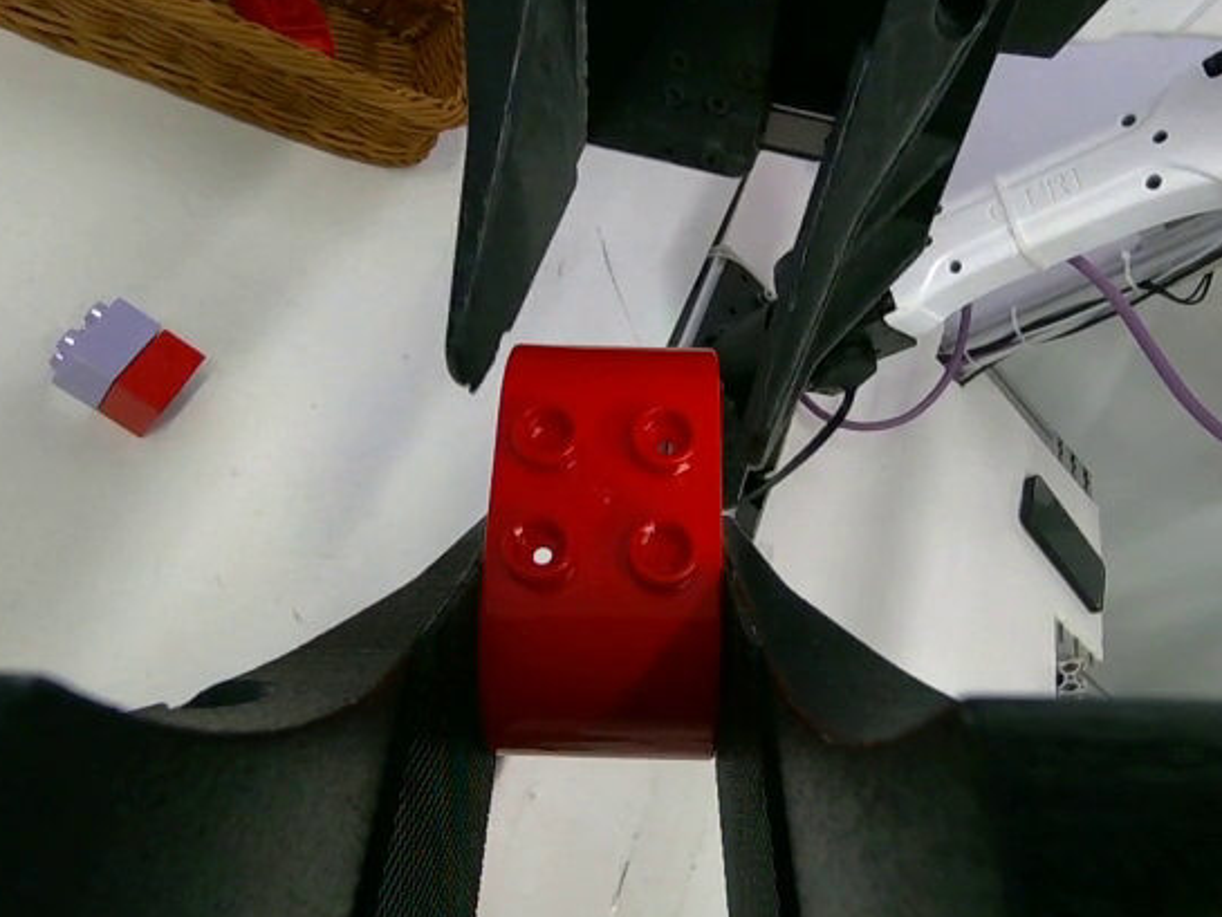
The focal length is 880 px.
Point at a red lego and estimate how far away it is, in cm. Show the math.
Position in the image: (599, 608)
Opposite edges: (596, 752), (609, 351)
Size in the image = sqrt((609 - 596)^2 + (752 - 351)^2) = 401 px
Real size: about 5.4 cm
Distance from the camera = focal length * real size / size in the image = 880 * 5.4 / 401 = 11.9 cm
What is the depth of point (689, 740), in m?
0.113
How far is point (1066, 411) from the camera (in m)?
1.002
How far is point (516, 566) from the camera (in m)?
0.110
